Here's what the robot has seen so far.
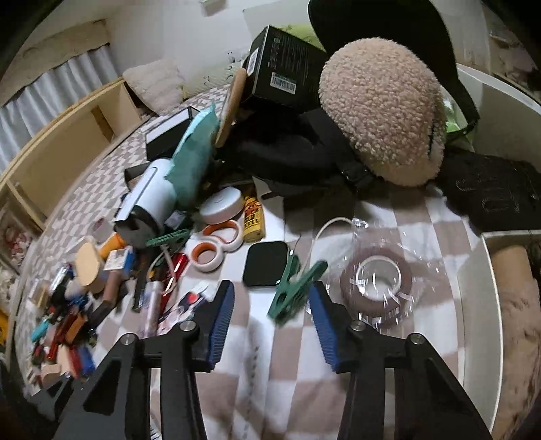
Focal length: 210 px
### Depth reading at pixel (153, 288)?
approx. 16.4 cm

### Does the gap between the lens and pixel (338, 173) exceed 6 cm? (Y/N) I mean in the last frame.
Y

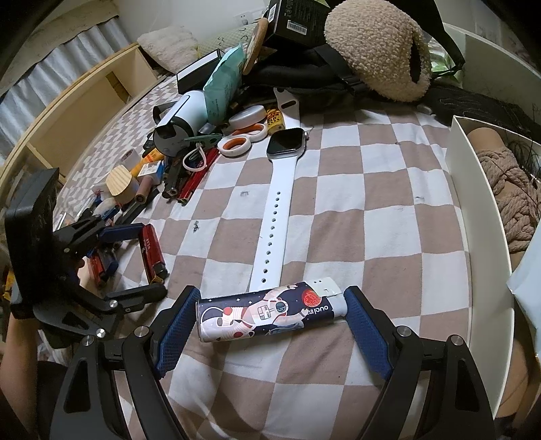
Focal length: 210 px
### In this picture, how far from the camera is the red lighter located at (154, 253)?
approx. 17.1 cm

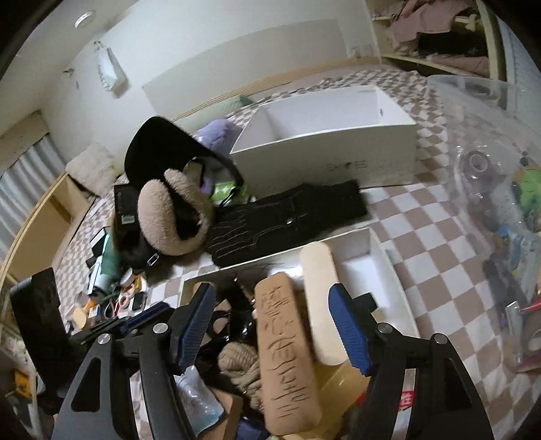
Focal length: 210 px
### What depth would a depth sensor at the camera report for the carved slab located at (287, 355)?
approx. 14.4 cm

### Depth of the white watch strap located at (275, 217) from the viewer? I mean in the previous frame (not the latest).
approx. 15.5 cm

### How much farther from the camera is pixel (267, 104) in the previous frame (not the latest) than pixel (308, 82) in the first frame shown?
8.6 cm

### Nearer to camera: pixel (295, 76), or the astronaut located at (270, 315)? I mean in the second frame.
the astronaut located at (270, 315)

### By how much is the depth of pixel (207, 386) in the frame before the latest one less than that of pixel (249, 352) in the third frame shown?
5.5 cm

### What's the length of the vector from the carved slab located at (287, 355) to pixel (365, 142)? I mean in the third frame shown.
approx. 28.8 cm

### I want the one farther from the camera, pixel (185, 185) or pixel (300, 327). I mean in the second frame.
pixel (185, 185)

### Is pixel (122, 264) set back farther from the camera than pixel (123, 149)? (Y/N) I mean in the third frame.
N

